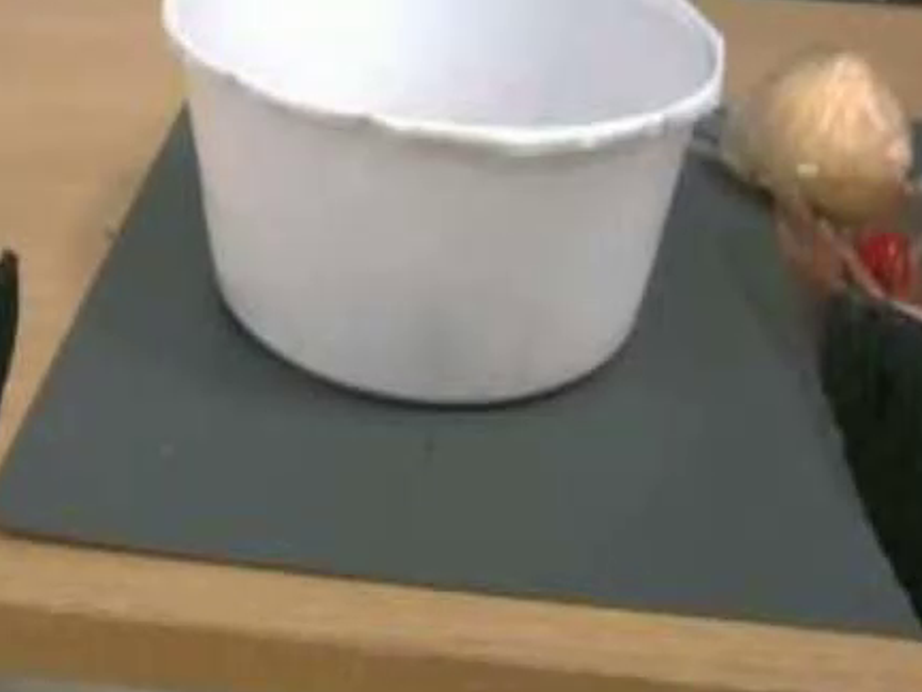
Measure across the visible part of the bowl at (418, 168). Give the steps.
Physical size ≈ 18.0 cm
Edge pixels: (197, 168), (679, 168)
Apparent size = 679 - 197 = 482 px
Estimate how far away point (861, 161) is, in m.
0.511
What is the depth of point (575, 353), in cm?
39.5
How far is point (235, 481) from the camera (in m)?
0.364
